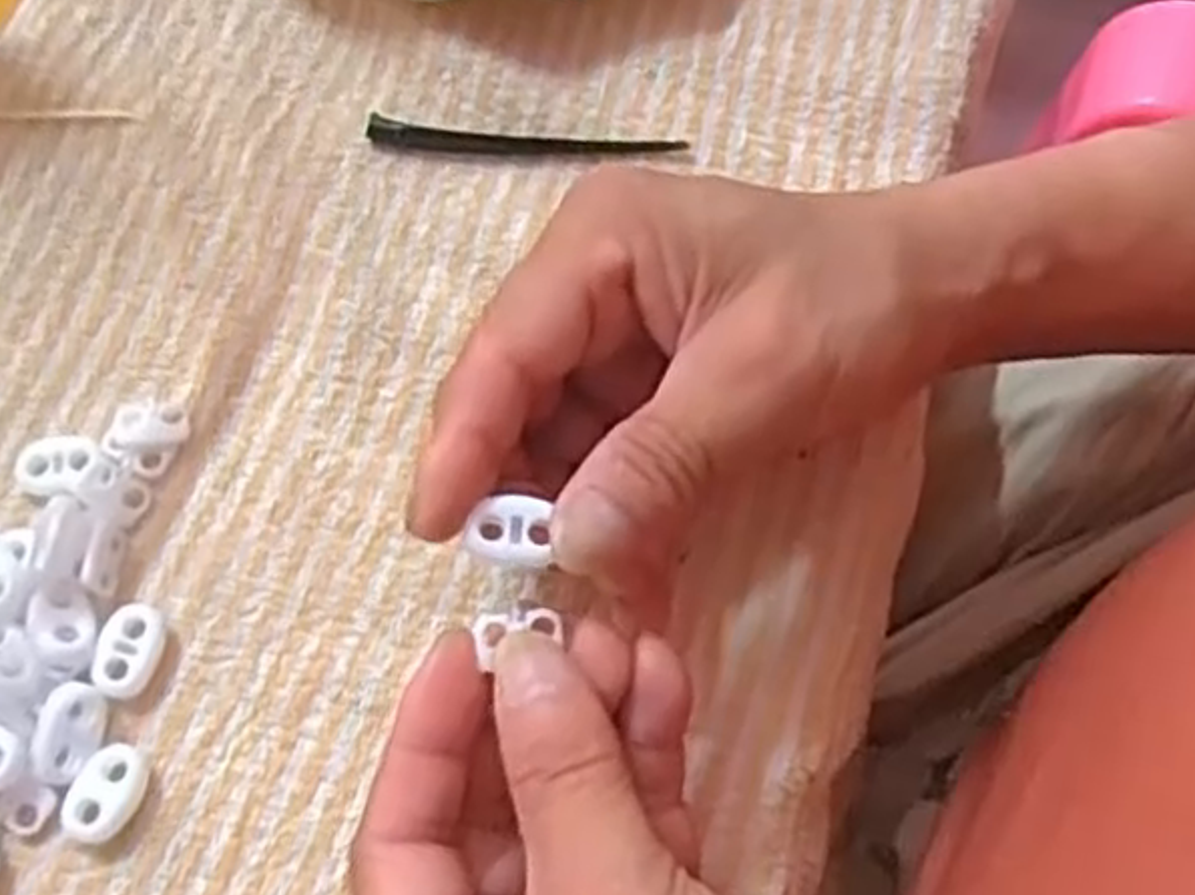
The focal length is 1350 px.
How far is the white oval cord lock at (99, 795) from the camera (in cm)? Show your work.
Opposite edges: (138, 749), (72, 842)
Real size ≈ 2.6 cm
Size in the image = √((138 − 72)² + (842 − 749)²) = 114 px
Distance = focal length × real size ÷ size in the image = 1350 × 2.6 ÷ 114 = 30.8 cm
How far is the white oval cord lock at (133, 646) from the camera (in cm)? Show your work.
Opposite edges: (151, 605), (108, 697)
Real size ≈ 2.4 cm
Size in the image = √((151 − 108)² + (697 − 605)²) = 102 px
Distance = focal length × real size ÷ size in the image = 1350 × 2.4 ÷ 102 = 31.8 cm
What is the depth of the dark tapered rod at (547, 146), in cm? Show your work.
Opposite edges: (366, 124), (685, 152)
Real size ≈ 9.2 cm
Size in the image = √((685 − 366)² + (152 − 124)²) = 320 px
Distance = focal length × real size ÷ size in the image = 1350 × 9.2 ÷ 320 = 38.8 cm
